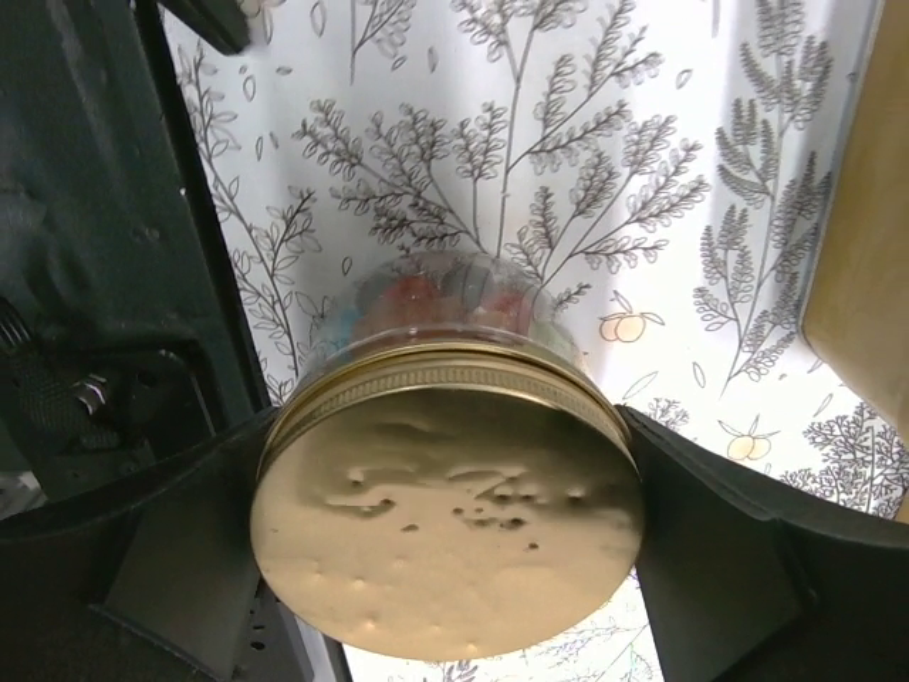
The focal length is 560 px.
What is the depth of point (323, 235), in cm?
15.4
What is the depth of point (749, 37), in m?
0.129
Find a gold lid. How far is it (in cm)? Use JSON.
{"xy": [449, 507], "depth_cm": 10.8}
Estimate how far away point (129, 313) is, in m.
0.169
